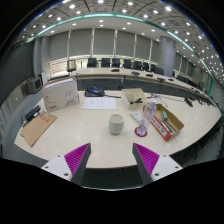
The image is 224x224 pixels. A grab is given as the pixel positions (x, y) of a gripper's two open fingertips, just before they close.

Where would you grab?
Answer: [[144, 105], [158, 107]]

